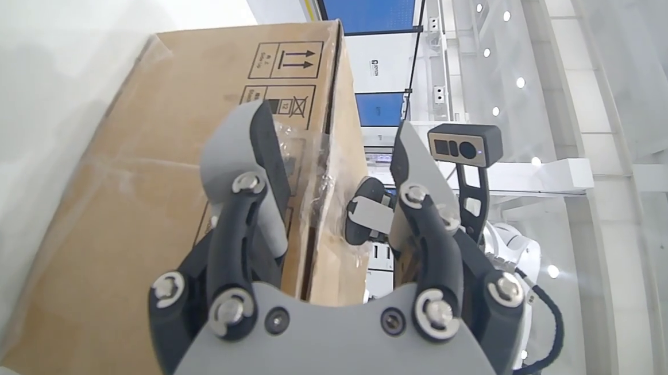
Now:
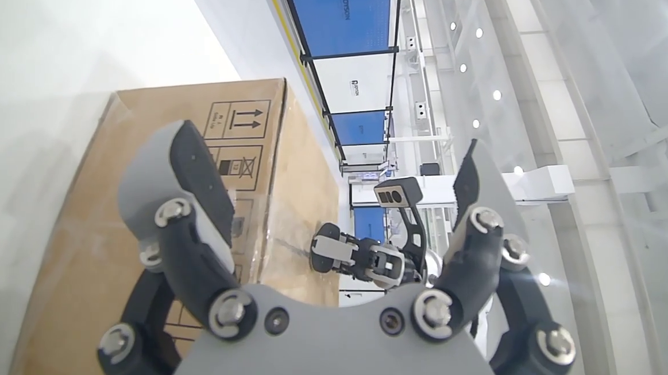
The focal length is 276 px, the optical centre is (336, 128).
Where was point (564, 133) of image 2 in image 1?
[588, 125]
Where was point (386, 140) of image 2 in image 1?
[403, 123]
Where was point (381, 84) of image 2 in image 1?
[402, 65]
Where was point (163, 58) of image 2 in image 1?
[196, 5]
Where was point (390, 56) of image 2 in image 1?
[413, 36]
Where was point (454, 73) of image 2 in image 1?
[476, 58]
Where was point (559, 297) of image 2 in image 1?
[567, 291]
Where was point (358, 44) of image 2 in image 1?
[381, 21]
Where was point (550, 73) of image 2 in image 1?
[579, 61]
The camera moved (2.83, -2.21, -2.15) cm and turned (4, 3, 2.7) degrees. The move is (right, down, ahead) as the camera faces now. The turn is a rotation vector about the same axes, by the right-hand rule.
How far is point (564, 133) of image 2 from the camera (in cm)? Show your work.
In image 1: (588, 125)
Lens distortion: too large to triangulate
Depth: about 577.0 cm
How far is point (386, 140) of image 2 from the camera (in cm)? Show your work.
In image 1: (403, 123)
Lens distortion: small
Without the rotation = (403, 123) rotated by (-4, -3, -2.7) degrees = (388, 139)
Disparity in x = 388 - 386 = 2 px, too small to triangulate
Depth: about 528.7 cm
